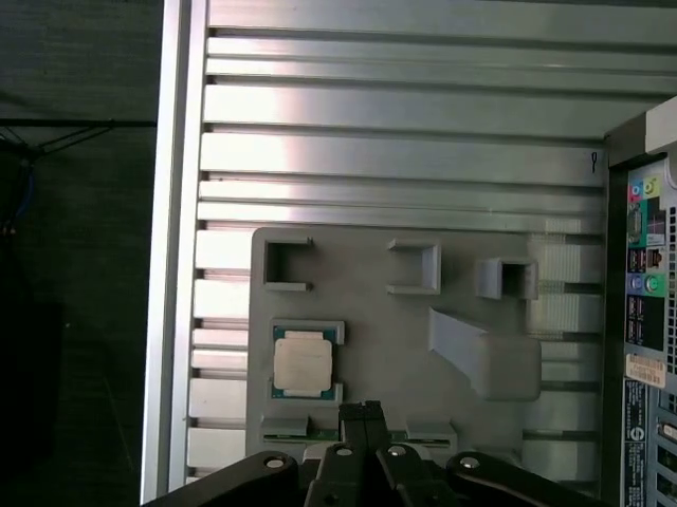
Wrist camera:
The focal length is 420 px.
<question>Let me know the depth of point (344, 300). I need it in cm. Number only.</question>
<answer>33.1</answer>
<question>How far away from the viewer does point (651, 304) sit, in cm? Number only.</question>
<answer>29.4</answer>
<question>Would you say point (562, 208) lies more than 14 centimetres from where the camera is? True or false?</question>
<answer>True.</answer>
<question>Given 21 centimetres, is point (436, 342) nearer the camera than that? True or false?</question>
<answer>False.</answer>
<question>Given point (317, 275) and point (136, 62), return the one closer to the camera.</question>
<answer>point (317, 275)</answer>
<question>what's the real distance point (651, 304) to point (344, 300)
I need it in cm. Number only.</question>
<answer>22.0</answer>
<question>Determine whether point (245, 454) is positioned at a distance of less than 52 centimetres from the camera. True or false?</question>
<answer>True.</answer>
